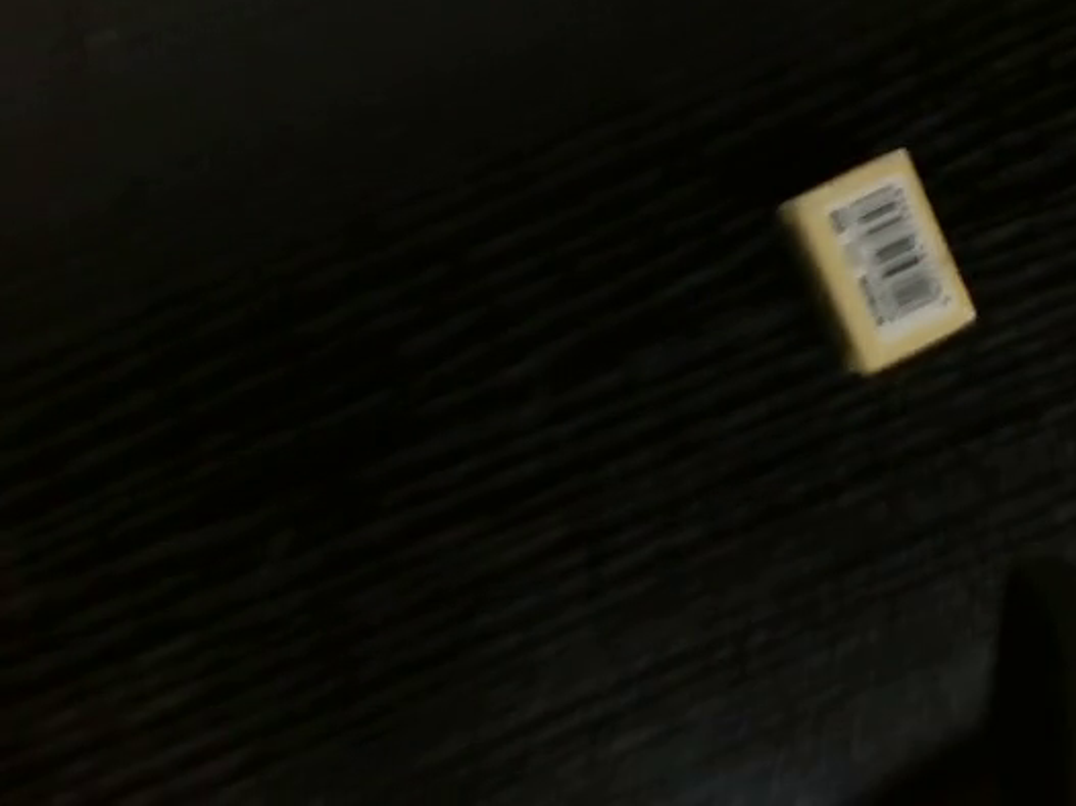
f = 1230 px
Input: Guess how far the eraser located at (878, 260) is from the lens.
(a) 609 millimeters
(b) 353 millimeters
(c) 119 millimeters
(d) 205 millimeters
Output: d
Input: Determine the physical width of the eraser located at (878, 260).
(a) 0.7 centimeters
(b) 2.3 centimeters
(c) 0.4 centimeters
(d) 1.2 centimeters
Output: b
